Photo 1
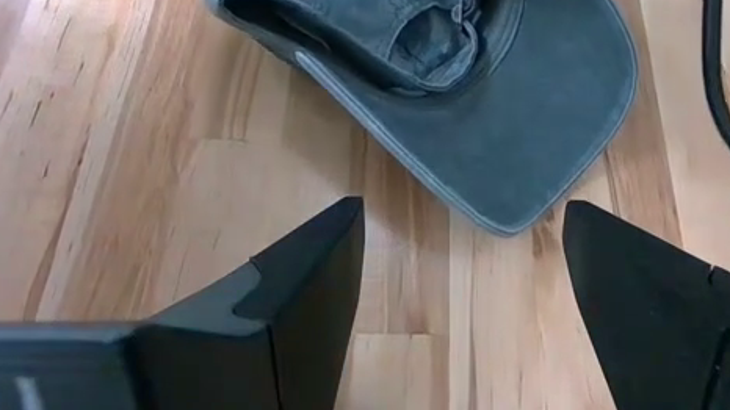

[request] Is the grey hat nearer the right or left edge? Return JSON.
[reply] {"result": "right"}
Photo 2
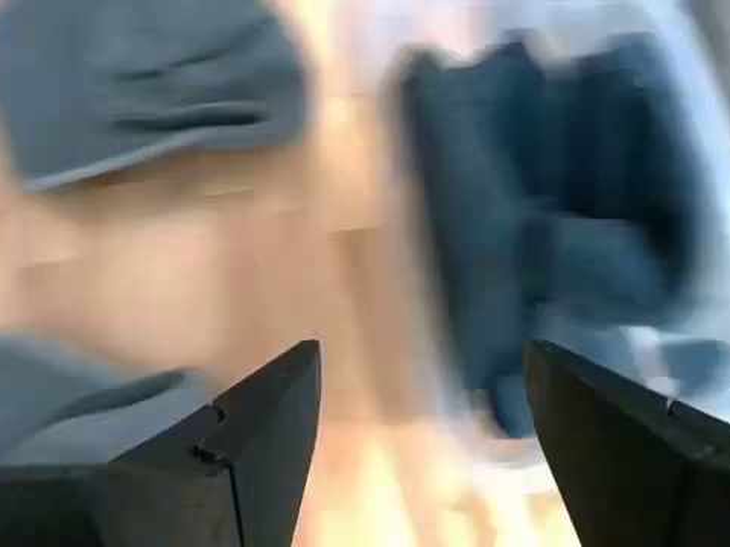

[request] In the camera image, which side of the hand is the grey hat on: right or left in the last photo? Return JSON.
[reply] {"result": "left"}
